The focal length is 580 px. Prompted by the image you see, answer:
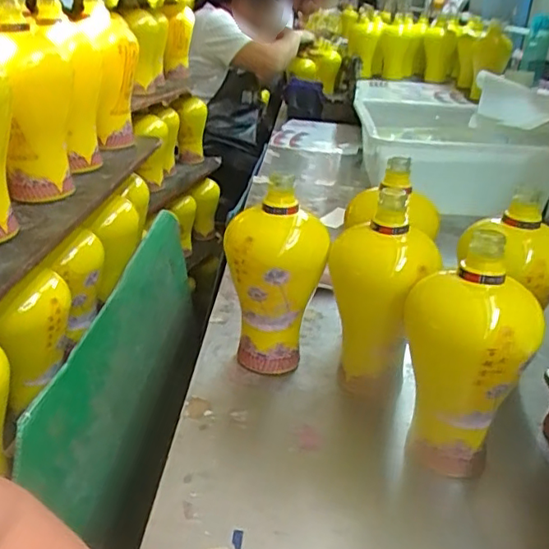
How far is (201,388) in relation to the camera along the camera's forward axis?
601mm

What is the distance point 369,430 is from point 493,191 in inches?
26.88

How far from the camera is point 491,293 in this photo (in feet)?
1.503

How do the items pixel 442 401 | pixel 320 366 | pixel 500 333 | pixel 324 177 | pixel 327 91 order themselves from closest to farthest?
pixel 500 333
pixel 442 401
pixel 320 366
pixel 324 177
pixel 327 91

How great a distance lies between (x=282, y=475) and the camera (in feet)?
1.666

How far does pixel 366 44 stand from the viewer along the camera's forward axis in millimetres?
1135

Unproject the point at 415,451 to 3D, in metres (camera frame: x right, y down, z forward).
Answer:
(0.126, 0.158, 0.520)

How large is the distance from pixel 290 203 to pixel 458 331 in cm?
20.0

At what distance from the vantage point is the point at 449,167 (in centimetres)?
103.4

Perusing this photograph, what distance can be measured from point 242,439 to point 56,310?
23.0 cm

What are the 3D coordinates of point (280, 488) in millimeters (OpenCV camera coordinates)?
(5, 182, 495)

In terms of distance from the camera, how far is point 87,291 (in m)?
0.695

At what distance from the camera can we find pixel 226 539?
0.440 m

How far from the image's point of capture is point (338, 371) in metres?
0.633

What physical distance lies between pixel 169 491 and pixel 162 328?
416 mm

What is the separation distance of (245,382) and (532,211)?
13.15 inches

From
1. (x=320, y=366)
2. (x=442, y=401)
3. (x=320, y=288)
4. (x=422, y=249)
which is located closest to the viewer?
(x=442, y=401)

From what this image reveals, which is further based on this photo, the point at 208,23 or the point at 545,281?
the point at 208,23

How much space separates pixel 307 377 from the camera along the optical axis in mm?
638

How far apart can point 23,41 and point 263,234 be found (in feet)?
0.958

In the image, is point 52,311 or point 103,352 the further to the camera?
point 103,352

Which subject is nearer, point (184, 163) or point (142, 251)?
point (142, 251)

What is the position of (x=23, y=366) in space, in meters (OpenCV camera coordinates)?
(-0.260, 0.095, 0.602)
